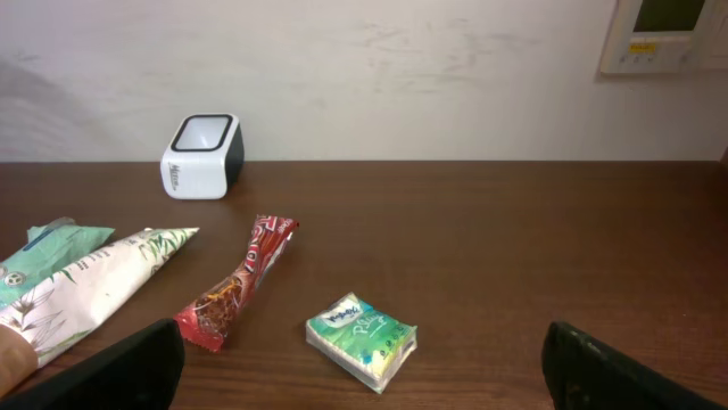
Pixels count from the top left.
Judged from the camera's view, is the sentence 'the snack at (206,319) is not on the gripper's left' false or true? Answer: false
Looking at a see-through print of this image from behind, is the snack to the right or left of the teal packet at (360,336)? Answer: right
